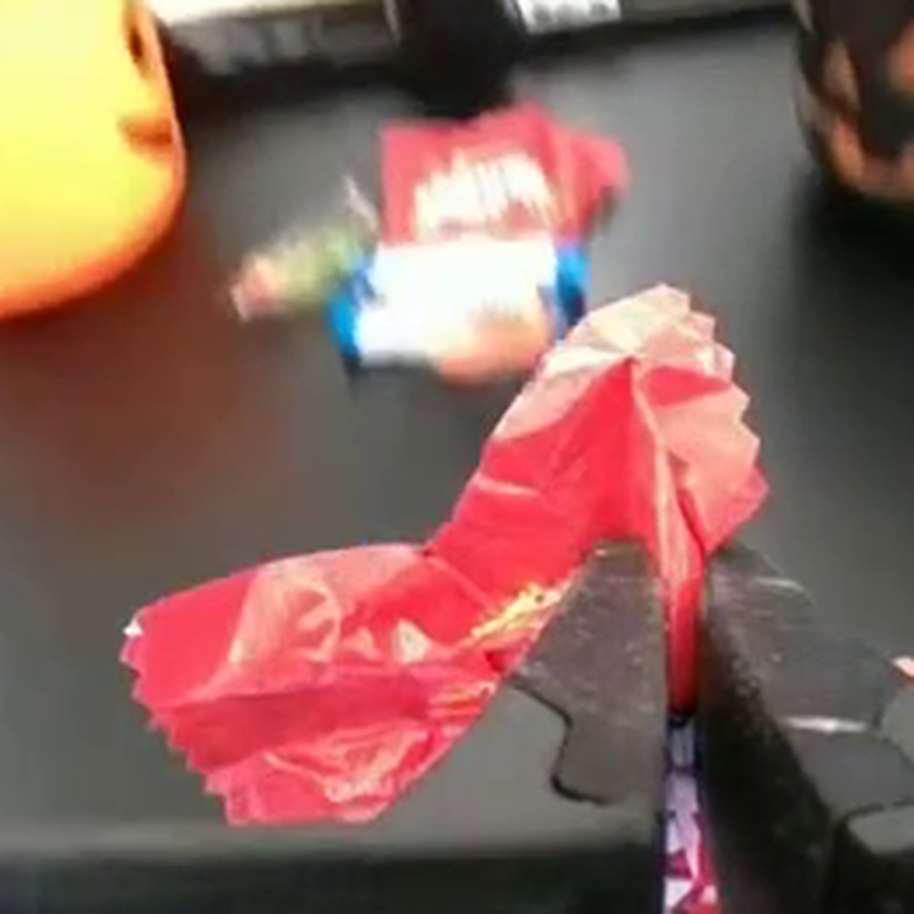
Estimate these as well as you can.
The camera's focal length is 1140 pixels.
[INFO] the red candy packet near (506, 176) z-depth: 47.7 centimeters
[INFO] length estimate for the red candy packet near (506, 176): 10.6 centimeters
